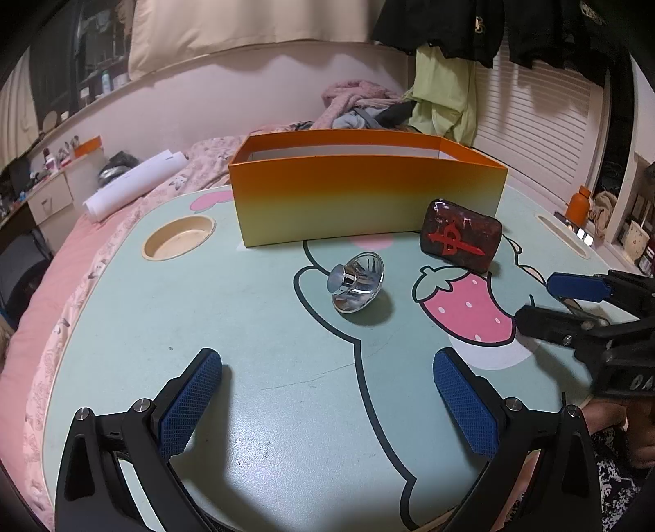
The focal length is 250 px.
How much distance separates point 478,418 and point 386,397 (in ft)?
0.159

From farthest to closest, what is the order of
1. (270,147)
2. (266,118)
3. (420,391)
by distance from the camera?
(266,118) > (270,147) > (420,391)

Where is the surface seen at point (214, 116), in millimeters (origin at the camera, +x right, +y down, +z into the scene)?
(-533, -752, 950)

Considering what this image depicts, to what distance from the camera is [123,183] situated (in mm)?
675

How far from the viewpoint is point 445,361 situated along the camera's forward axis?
9.9 cm

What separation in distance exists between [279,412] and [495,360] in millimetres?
120

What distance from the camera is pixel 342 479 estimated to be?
7.7cm

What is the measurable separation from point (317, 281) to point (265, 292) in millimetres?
35

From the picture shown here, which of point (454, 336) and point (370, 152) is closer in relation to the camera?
point (454, 336)

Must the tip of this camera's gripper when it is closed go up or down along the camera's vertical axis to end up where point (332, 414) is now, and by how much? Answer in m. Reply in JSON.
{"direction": "down", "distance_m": 0.029}

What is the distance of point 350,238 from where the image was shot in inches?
8.00

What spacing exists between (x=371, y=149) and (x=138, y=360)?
11.90 inches

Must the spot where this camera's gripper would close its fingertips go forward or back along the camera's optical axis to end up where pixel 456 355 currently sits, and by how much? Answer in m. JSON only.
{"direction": "back", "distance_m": 0.031}

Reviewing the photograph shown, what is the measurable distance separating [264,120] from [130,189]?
0.709 m

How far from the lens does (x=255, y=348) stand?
0.421 ft

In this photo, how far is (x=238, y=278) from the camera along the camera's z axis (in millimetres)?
170

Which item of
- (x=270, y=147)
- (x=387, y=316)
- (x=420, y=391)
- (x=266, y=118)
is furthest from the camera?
(x=266, y=118)

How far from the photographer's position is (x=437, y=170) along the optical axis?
16.8 cm

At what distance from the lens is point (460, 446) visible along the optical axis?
8.2 centimetres

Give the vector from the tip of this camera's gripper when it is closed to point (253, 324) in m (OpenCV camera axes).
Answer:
(-0.042, -0.005, 0.010)

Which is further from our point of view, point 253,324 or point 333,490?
point 253,324

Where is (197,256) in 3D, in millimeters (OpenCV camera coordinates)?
(-106, -14, 189)

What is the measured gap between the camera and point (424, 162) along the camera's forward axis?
0.533 ft

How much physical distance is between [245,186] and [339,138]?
0.512 ft

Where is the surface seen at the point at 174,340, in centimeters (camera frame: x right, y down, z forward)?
(-9.1, 4.0, 12.9)

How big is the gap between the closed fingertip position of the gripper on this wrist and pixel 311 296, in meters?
0.034

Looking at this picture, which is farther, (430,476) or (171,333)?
(171,333)
